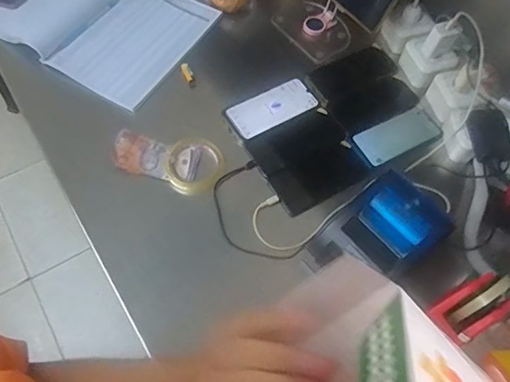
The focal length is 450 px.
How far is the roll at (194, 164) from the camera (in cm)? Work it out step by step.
Opposite edges: (165, 167), (223, 167)
Real span across the view ≈ 9.6 cm
Apparent span = 223 - 165 = 58 px
Distance from the camera = focal length · real span / apparent span = 450 · 9.6 / 58 = 74.5 cm
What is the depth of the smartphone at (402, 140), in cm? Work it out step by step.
Opposite edges: (360, 155), (434, 120)
Real span across the view ≈ 14.5 cm
Apparent span = √((434 - 360)² + (155 - 120)²) = 82 px
Distance from the camera = focal length · real span / apparent span = 450 · 14.5 / 82 = 79.6 cm
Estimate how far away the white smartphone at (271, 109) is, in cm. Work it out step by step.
Opposite edges: (232, 127), (309, 90)
Real span across the view ≈ 15.4 cm
Apparent span = √((309 - 232)² + (127 - 90)²) = 85 px
Distance from the camera = focal length · real span / apparent span = 450 · 15.4 / 85 = 81.5 cm
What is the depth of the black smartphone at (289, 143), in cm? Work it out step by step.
Opposite edges: (254, 161), (337, 122)
Real span across the view ≈ 16.0 cm
Apparent span = √((337 - 254)² + (161 - 122)²) = 92 px
Distance from the camera = focal length · real span / apparent span = 450 · 16.0 / 92 = 78.3 cm
